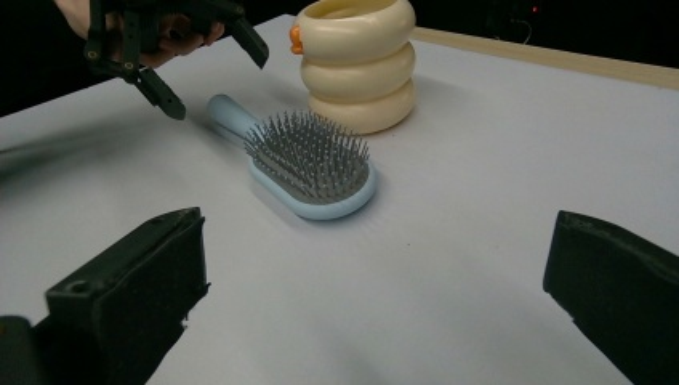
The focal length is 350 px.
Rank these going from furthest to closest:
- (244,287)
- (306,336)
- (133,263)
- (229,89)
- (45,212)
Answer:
(229,89), (45,212), (244,287), (306,336), (133,263)

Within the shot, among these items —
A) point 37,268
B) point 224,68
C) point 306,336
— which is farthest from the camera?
point 224,68

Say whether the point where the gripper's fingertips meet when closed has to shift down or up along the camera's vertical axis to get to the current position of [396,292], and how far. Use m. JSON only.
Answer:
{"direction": "down", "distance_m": 0.049}

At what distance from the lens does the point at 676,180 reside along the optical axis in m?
0.222

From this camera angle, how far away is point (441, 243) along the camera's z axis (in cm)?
21.4

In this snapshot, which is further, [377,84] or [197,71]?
[197,71]

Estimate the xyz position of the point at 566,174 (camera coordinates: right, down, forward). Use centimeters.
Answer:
(15.9, -1.3, 24.2)

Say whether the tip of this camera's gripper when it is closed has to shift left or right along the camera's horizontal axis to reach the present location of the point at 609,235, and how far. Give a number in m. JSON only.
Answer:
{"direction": "right", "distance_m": 0.050}

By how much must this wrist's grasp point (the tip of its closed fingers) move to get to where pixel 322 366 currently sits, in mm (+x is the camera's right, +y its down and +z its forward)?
(-17, 78, 56)

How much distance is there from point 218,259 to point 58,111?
41.8 cm

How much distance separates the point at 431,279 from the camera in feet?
0.641

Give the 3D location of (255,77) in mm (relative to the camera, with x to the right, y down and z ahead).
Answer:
(-111, -152, 461)

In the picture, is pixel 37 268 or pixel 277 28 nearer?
pixel 37 268

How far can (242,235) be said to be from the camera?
24.5cm

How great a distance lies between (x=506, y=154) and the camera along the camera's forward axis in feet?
0.874

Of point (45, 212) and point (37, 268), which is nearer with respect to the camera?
point (37, 268)

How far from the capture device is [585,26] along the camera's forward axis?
1313mm

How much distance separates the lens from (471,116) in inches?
12.38

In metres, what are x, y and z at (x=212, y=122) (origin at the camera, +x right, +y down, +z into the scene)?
(-0.139, -0.076, 0.382)

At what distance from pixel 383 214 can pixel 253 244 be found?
91mm

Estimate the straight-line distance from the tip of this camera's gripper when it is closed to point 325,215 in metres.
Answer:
0.123

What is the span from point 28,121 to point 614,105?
672 mm

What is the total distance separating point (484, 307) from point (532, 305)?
23 millimetres

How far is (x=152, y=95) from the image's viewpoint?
0.263m

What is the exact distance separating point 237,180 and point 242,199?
2.8cm

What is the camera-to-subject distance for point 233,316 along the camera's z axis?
0.196 metres

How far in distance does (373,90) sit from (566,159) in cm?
15.2
